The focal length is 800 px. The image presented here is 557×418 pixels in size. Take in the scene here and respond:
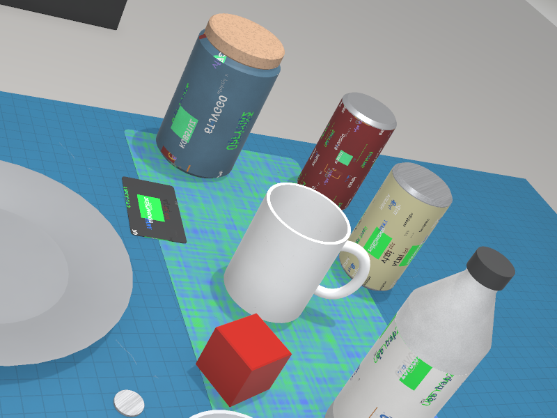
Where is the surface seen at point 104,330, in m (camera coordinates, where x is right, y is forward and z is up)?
(-0.128, 0.590, -0.090)

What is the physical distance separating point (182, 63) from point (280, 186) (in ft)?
7.194

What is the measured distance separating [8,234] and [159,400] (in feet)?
0.614

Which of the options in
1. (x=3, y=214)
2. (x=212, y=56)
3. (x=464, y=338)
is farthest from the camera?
(x=212, y=56)

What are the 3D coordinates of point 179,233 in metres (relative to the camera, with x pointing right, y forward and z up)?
(-0.093, 0.747, -0.022)

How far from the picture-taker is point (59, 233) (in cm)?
66.8

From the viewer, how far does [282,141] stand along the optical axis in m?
0.982

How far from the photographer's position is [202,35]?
782 mm

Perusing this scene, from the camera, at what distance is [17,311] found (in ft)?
1.925

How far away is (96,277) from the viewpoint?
2.097ft

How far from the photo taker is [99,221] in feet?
2.252

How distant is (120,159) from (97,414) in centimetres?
31.7

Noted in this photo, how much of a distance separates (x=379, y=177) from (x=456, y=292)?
48.0 cm

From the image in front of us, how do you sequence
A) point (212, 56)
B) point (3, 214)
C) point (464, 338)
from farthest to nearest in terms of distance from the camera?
point (212, 56) → point (3, 214) → point (464, 338)

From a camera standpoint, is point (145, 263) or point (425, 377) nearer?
point (425, 377)

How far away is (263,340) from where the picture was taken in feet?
2.011

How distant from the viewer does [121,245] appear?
0.673m

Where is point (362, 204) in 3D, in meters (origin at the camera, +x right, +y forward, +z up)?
(0.099, 0.944, 0.005)

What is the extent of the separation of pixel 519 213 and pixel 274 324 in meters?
0.544

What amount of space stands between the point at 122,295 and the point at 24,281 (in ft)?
0.246

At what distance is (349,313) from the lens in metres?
0.765

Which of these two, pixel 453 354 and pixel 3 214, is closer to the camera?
pixel 453 354

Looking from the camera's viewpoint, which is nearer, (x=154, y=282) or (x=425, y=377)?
(x=425, y=377)
